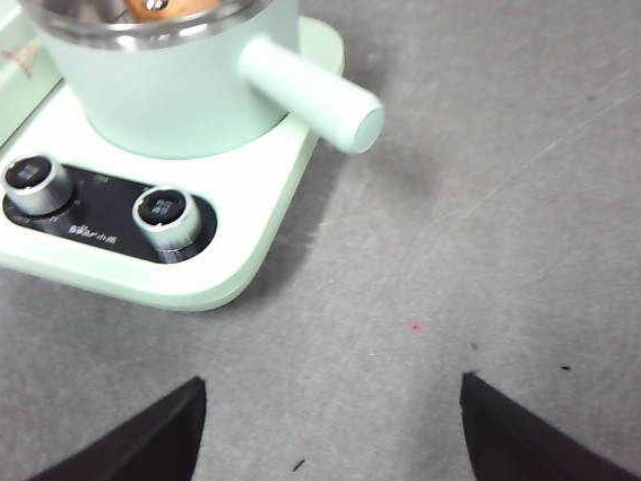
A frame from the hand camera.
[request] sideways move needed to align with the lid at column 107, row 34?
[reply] 4.4 inches left, roughly.
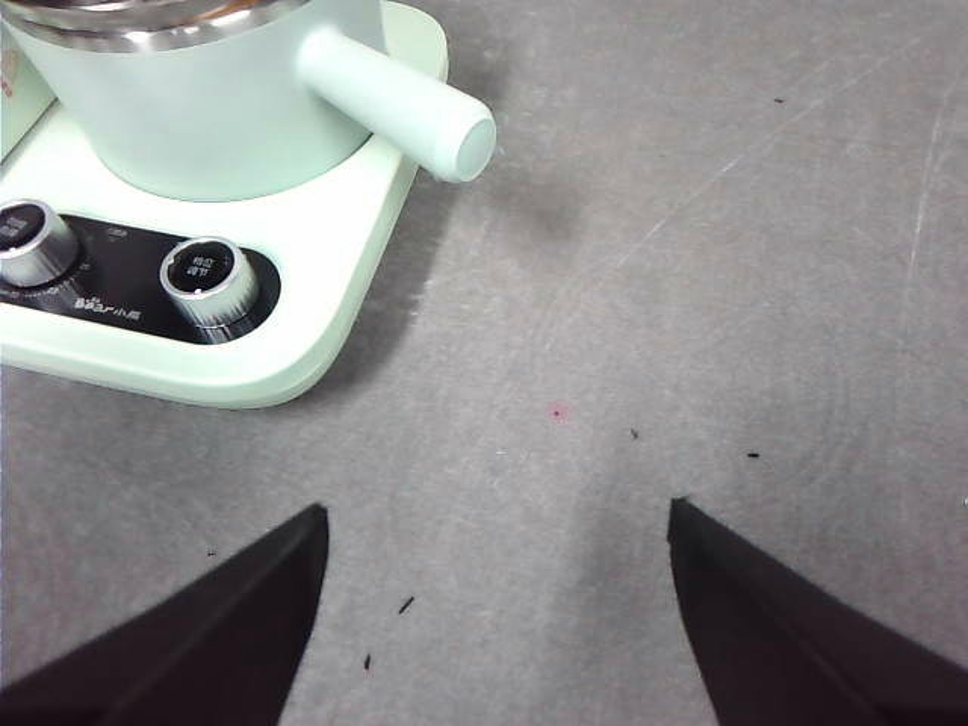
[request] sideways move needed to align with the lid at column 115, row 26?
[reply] 5.4 inches left, roughly.
